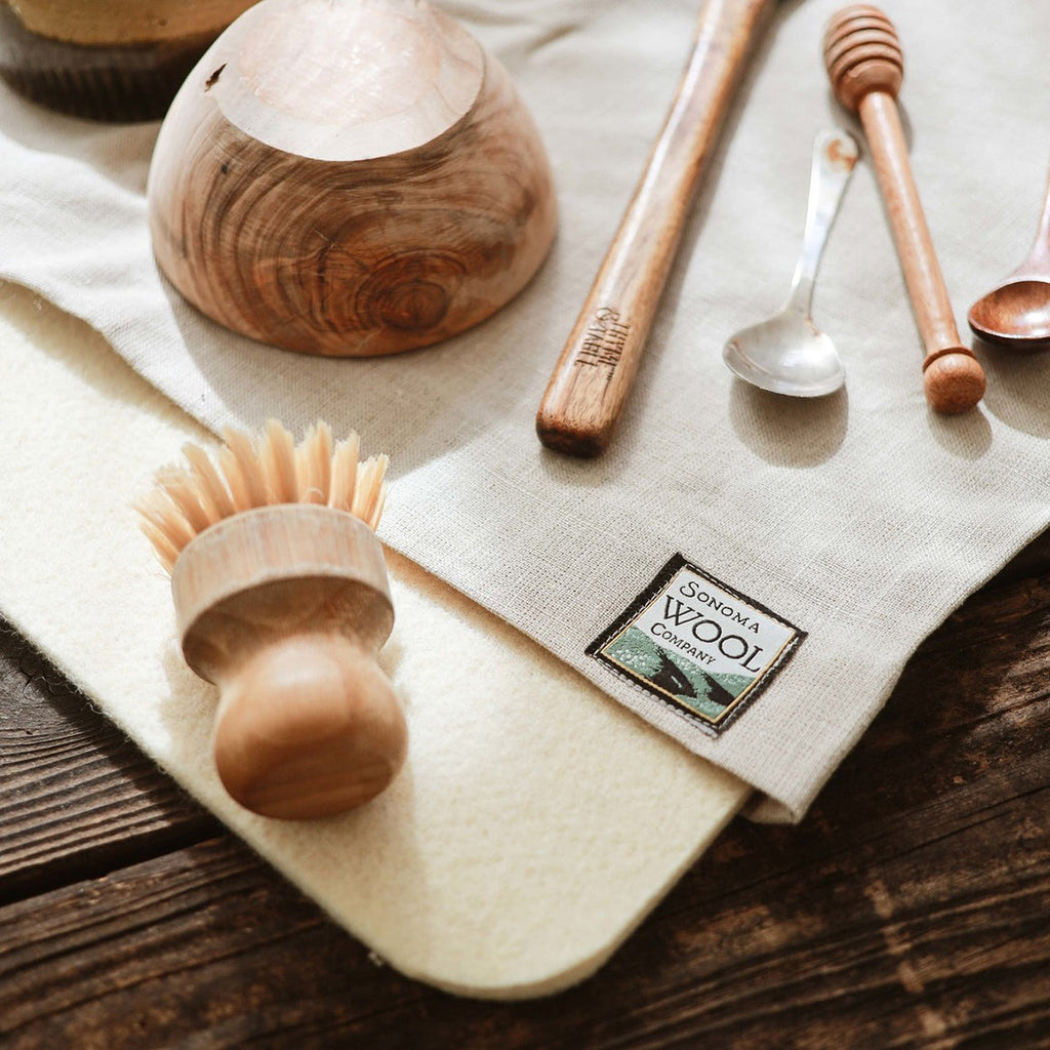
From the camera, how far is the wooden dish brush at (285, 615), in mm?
Around 387 mm
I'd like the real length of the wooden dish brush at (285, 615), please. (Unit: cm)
Around 8.7 cm
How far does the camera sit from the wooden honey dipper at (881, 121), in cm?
Around 54.3 cm
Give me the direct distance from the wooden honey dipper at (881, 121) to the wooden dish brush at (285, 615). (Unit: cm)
Around 27.2 cm
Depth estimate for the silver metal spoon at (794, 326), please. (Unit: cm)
Around 49.7 cm
